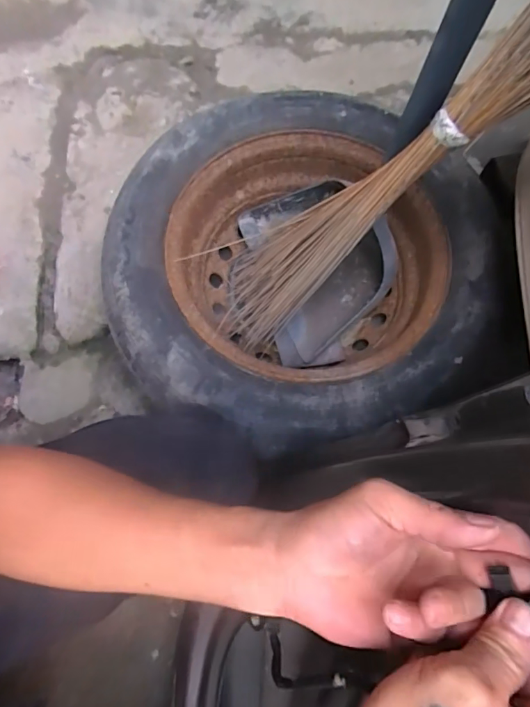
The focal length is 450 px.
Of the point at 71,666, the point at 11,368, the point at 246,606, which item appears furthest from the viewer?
the point at 11,368

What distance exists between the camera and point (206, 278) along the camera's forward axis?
0.75 m

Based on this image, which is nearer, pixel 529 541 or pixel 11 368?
pixel 529 541

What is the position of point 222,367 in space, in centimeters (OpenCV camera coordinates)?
(-5.5, 1.9, 58.4)

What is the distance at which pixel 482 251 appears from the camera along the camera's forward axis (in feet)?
2.09

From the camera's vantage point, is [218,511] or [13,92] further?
[13,92]

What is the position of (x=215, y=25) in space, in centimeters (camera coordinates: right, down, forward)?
(-11.6, -76.8, 105.4)

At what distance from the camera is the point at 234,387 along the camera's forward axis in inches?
22.57

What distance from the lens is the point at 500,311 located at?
588 millimetres

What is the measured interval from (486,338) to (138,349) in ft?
1.47

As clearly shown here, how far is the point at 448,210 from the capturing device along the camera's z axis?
66.4cm

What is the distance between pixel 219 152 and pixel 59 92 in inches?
20.17

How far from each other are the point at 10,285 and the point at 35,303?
53 millimetres

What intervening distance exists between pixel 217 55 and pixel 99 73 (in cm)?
26.4

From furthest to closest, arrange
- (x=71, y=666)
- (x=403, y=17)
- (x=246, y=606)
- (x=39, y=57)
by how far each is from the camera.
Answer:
(x=403, y=17) > (x=39, y=57) > (x=71, y=666) > (x=246, y=606)

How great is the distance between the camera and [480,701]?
190 millimetres

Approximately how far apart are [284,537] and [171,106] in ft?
3.05

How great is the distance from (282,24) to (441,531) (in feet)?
4.08

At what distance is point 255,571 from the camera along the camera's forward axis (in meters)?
0.27

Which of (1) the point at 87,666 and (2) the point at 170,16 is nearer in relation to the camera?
(1) the point at 87,666

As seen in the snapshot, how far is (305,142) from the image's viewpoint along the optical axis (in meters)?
0.73

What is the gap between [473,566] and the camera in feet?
0.85

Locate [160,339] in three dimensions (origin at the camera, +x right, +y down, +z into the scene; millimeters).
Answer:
(-136, -18, 584)
